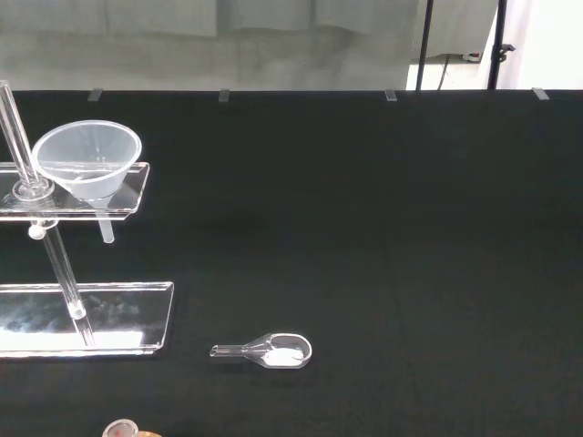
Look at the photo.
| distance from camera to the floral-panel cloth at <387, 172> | not in view |
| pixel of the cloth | <409, 228> |
